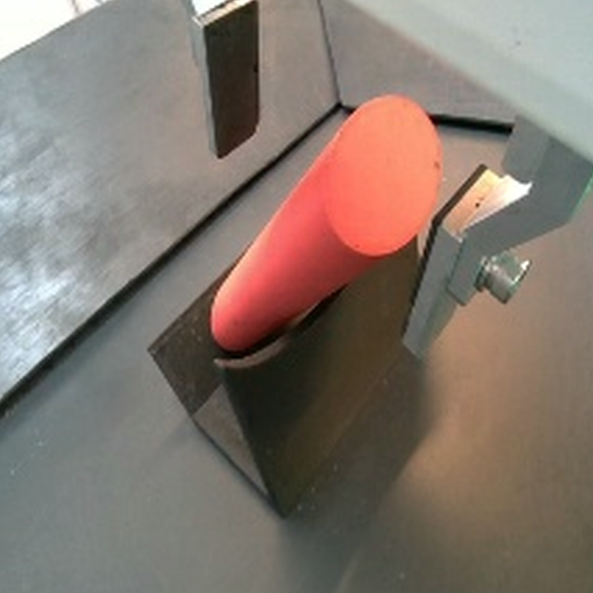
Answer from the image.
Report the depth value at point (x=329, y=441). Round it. 8 in
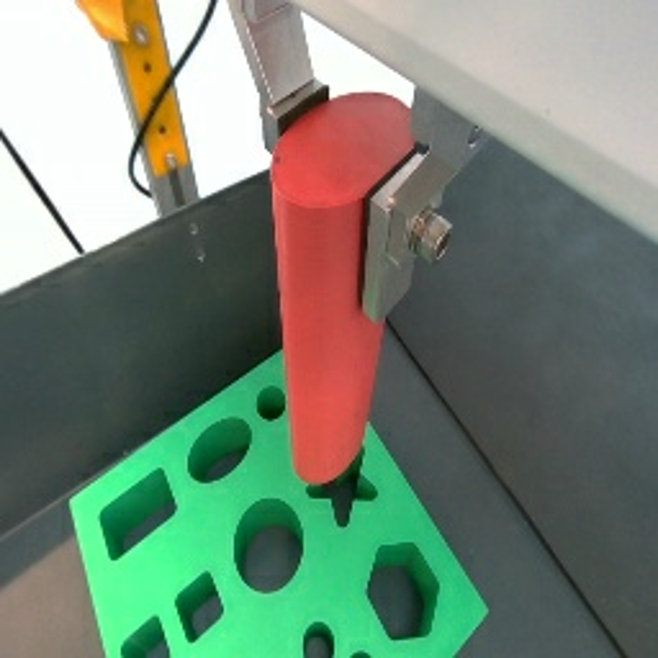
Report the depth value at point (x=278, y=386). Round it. 14 in
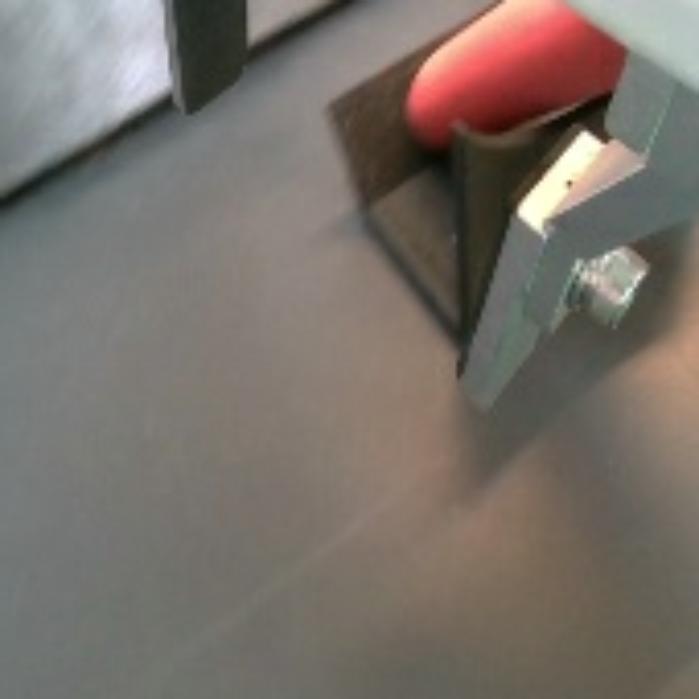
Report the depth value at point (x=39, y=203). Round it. 14 in
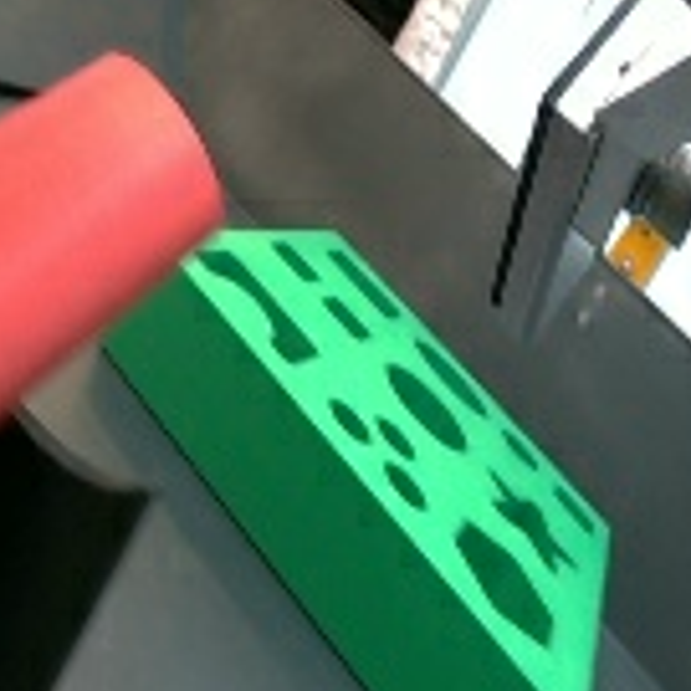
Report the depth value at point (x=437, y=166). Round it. 24 in
